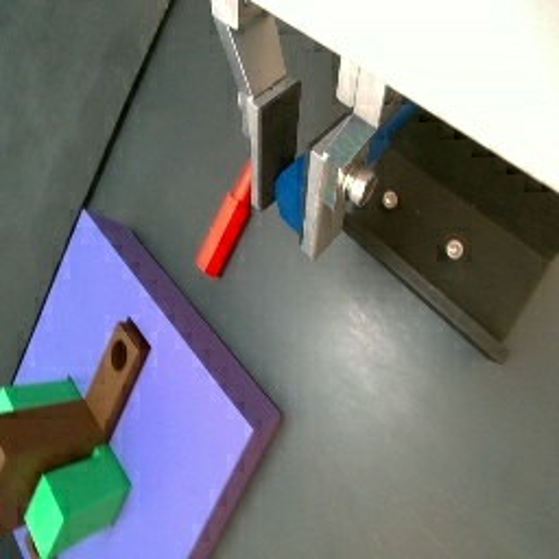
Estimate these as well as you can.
**How much farther than the surface at (522, 433) is the surface at (308, 60) from the camera? Answer in cm. No need to be exact.**
about 9 cm

**Which is nearer to us in this shot, the surface at (46, 44) or the surface at (509, 522)?**
the surface at (509, 522)

**i need the depth for the surface at (407, 42)
Answer in cm. No need to be exact.**
about 7 cm

**Which one is closer to the lens, the surface at (167, 232) or the surface at (352, 147), in this image?**
the surface at (352, 147)

